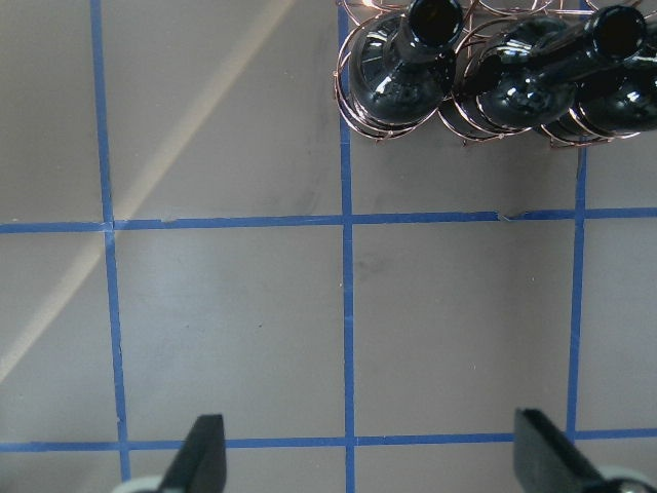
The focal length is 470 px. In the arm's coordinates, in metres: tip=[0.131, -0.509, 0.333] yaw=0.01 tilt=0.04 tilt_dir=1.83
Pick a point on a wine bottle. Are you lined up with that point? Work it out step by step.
Wine bottle: pixel (400, 89)
Going straight down, the gripper lands at: (346, 285)
Offset right in the picture ≈ 0.033 m
Offset up in the picture ≈ 0.151 m
Picture right, in the arm's axes = (cos(yaw), sin(yaw)) = (cos(0.01), sin(0.01)) = (1.000, 0.010)
Picture up, in the arm's axes = (-sin(yaw), cos(yaw)) = (-0.010, 1.000)
Move = offset right · picture right + offset up · picture up = 0.033 · (1.000, 0.010) + 0.151 · (-0.010, 1.000) = (0.031, 0.151) m
Goal = tip + move = (0.131, -0.509) + (0.031, 0.151) = (0.162, -0.358) m
Length of the move = √(0.031² + 0.151²) = 0.154 m
Lined up (within 0.02 m)? 0.154 ≥ 0.02, so no
